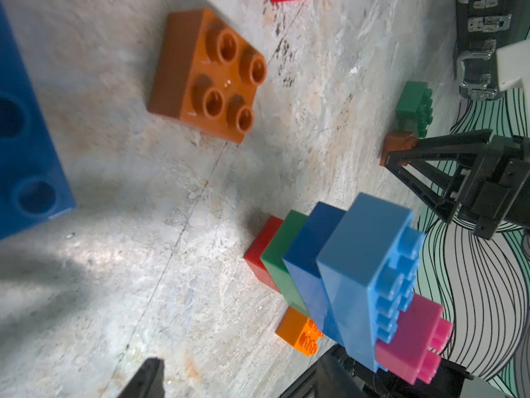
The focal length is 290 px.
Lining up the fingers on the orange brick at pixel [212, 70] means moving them 0.9 cm to the left and 8.3 cm up.
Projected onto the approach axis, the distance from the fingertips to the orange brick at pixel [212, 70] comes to 4.0 cm.
